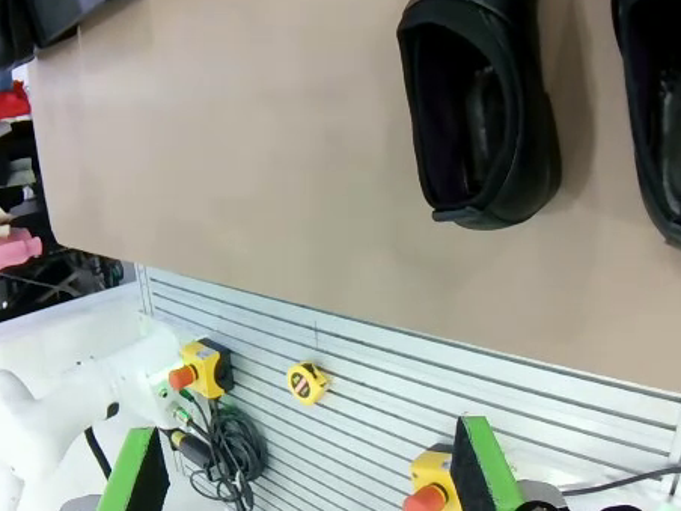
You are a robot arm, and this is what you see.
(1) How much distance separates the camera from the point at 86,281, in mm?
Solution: 3337 mm
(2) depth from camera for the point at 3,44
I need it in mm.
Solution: 654 mm
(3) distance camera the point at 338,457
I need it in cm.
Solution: 78.1 cm
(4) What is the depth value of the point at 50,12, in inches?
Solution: 25.0 in
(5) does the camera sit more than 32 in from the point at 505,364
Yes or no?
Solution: No
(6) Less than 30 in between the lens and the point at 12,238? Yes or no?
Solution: No
